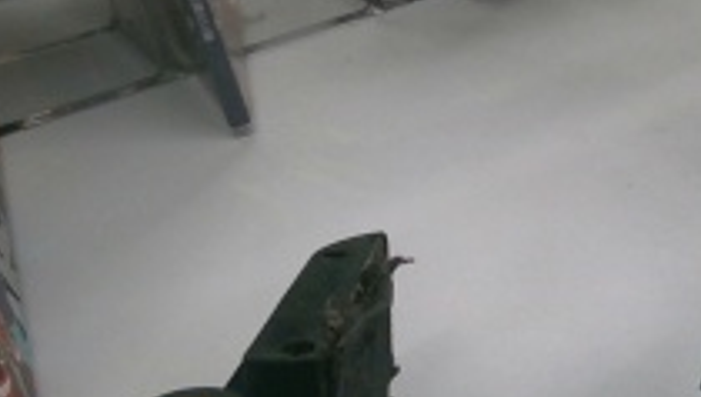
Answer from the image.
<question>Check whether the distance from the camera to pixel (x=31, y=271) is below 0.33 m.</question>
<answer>Yes.</answer>
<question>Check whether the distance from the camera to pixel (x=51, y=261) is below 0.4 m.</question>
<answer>Yes.</answer>
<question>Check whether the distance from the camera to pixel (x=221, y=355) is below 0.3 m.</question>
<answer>Yes.</answer>
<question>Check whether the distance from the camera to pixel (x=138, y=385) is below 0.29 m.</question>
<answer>Yes.</answer>
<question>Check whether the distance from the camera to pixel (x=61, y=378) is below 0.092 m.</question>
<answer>No.</answer>
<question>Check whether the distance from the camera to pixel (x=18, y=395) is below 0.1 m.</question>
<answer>No.</answer>
